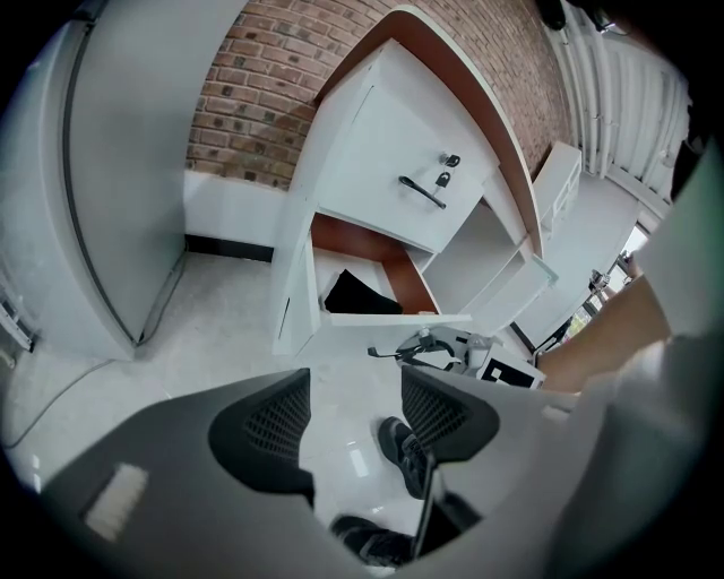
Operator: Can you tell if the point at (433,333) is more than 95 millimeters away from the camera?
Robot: yep
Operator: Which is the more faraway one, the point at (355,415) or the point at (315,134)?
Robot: point at (355,415)
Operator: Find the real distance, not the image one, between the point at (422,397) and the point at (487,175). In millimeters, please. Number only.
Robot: 435
